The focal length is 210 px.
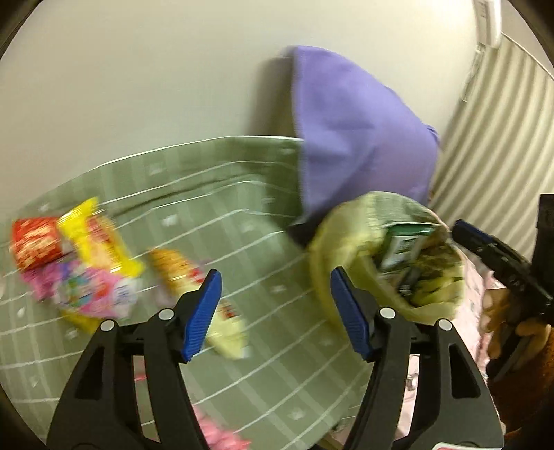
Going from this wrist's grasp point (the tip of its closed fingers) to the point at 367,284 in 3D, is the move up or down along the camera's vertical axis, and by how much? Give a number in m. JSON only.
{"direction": "down", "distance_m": 0.033}

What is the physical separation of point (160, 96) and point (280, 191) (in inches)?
9.64

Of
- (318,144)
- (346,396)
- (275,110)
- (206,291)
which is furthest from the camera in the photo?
(275,110)

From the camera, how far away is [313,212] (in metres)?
0.335

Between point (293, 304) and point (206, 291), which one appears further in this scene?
point (293, 304)

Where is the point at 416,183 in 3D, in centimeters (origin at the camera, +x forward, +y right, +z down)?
(66.8, 53.7, -14.6)

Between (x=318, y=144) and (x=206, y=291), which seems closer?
(x=206, y=291)

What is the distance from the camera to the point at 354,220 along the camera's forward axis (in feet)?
0.799

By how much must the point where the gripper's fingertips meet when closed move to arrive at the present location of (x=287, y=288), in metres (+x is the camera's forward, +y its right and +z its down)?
(0.157, 0.019, 0.058)

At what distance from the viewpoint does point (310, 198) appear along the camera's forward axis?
1.071ft

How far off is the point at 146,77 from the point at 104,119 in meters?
0.074

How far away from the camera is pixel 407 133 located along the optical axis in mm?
420

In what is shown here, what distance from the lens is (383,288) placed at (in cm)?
19.9

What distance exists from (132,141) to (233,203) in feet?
0.562

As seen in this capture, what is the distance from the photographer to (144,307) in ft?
0.667

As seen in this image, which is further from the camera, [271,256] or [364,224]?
[271,256]

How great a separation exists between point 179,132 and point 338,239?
257mm

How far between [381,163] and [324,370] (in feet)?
1.195

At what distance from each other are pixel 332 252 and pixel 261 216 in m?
0.131

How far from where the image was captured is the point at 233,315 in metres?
0.217

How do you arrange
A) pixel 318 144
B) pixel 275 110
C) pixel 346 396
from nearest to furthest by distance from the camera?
1. pixel 346 396
2. pixel 318 144
3. pixel 275 110

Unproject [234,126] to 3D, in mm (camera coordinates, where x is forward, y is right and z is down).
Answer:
(314, -64, -153)

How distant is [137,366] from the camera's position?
0.129 metres

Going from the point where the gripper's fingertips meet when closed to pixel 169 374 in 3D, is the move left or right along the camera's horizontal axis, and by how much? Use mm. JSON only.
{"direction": "left", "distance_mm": 31}

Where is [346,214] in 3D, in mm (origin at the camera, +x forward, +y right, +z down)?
(260, 91, -9)

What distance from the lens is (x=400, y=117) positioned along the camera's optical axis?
0.391m

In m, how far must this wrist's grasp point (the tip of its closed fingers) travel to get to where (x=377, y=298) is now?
0.144
